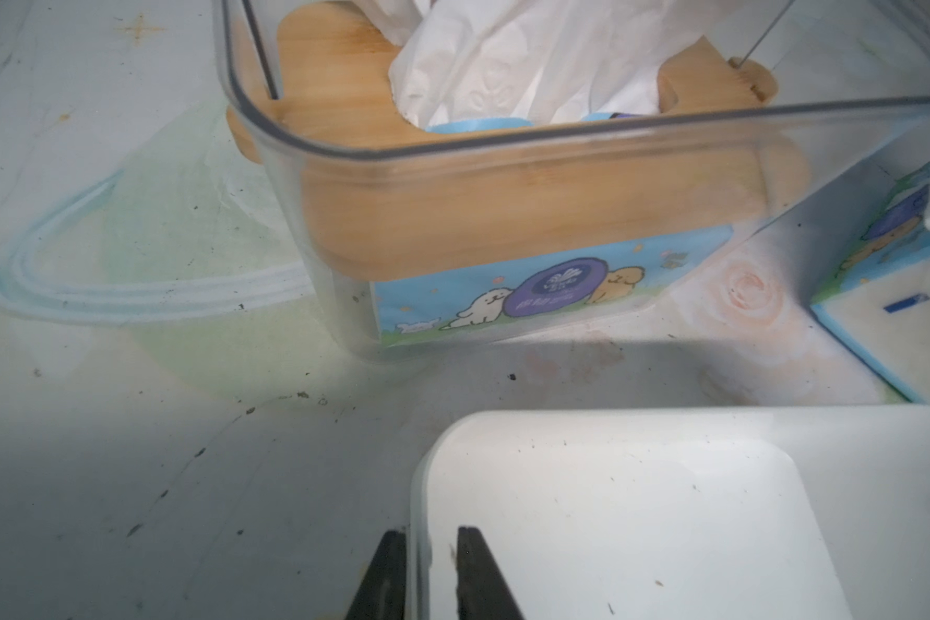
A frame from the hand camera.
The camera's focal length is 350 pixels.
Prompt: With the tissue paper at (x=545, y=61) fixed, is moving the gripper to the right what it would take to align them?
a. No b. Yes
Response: b.

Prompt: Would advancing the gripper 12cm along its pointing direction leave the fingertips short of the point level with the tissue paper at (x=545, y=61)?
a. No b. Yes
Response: a.

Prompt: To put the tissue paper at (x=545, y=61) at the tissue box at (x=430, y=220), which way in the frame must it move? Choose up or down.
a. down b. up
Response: a.

